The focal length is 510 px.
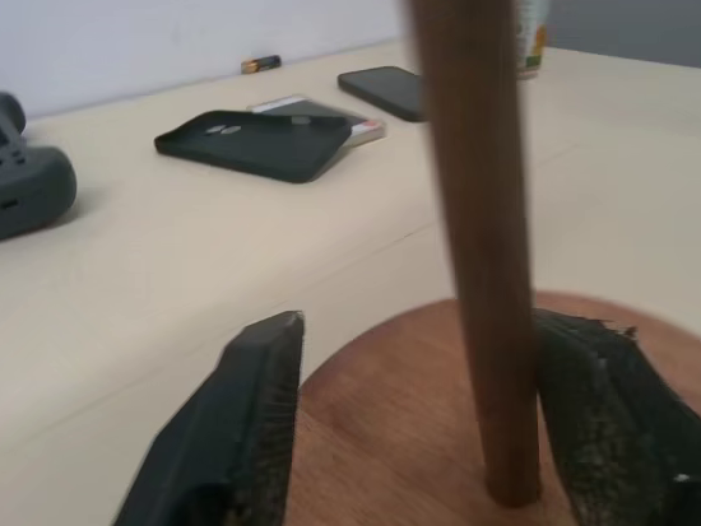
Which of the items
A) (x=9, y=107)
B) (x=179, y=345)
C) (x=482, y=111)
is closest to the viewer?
(x=482, y=111)

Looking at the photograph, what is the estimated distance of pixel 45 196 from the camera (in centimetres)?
29.4

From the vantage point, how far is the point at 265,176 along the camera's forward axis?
1.187ft

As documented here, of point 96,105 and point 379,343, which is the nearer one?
point 379,343

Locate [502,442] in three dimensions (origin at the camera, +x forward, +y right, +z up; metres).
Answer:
(0.102, 0.032, -0.038)

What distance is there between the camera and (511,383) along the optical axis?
0.09 meters

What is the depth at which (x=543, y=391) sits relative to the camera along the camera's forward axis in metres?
0.09

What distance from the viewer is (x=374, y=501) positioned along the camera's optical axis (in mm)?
107

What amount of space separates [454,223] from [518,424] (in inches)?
1.86

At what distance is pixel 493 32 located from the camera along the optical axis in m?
0.06

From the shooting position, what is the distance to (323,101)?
1.662 ft

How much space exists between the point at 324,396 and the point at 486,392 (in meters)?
0.05

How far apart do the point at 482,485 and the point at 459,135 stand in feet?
0.26

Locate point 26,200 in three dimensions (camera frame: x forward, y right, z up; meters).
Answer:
(0.290, -0.183, 0.035)

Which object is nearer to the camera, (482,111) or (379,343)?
(482,111)

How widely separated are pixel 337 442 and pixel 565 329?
0.07 meters

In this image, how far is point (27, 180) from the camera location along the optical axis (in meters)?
0.29

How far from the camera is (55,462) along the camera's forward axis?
173 mm

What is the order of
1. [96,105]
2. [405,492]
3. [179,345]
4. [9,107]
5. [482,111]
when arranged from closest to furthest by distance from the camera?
[482,111], [405,492], [179,345], [9,107], [96,105]

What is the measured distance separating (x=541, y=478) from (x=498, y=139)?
0.269ft

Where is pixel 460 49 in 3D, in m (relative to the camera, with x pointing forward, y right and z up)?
(0.062, 0.014, 0.027)

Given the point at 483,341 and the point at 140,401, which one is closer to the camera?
the point at 483,341

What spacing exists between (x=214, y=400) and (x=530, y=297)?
5.1cm
